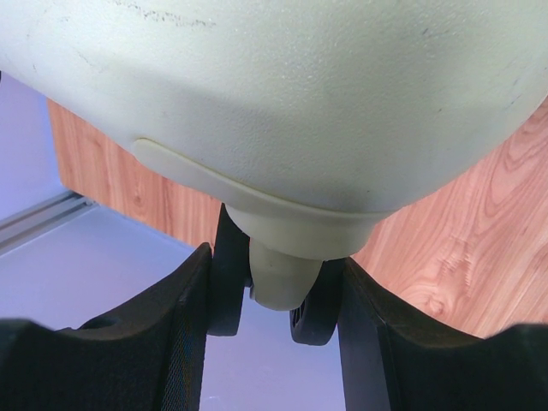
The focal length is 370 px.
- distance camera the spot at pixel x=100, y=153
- 0.494 m
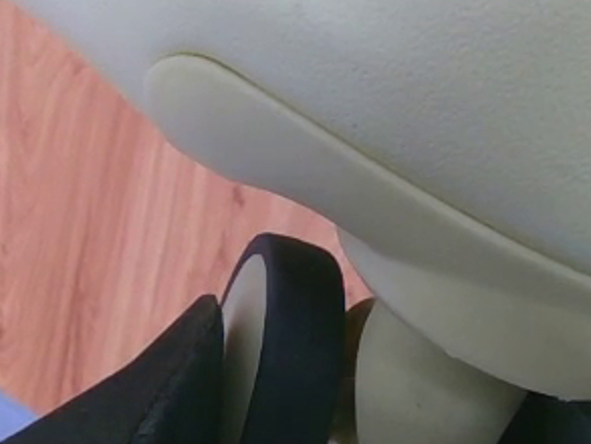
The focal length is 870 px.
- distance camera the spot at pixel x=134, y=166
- 0.426 m
